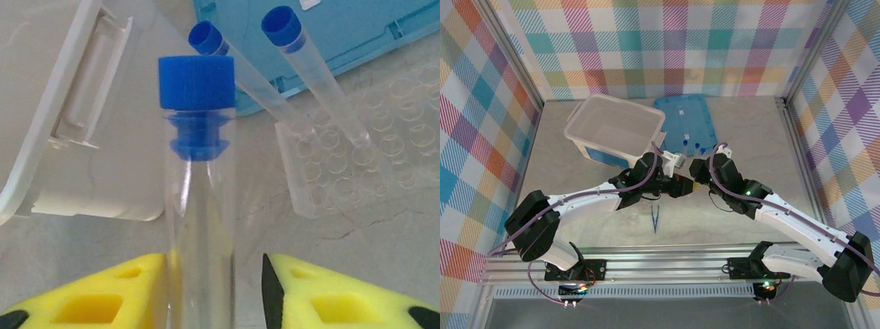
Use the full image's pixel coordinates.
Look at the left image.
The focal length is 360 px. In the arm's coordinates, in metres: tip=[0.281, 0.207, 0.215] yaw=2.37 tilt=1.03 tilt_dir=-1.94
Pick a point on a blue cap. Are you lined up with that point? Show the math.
Blue cap: at (197, 82)
Spot straight below the gripper: (215, 271)
Error right in the image ≈ 0.020 m, after correcting for the viewing angle (in raw pixels, the point is left of the landing spot)
Error up in the image ≈ 0.032 m
Image right, in the arm's axes = (cos(yaw), sin(yaw)) = (cos(2.37), sin(2.37)) = (-0.717, 0.697)
Image up, in the arm's axes = (-sin(yaw), cos(yaw)) = (-0.697, -0.717)
Move = error right × image right + error up × image up = 0.020 × (-0.717, 0.697) + 0.032 × (-0.697, -0.717) = (-0.037, -0.009) m
New position = tip + move = (0.281, 0.207) + (-0.037, -0.009) = (0.244, 0.198) m
Distance to move = √((-0.037)² + (-0.009)²) = 0.038 m
Lined up (within 0.02 m)? 0.038 ≥ 0.02, so no
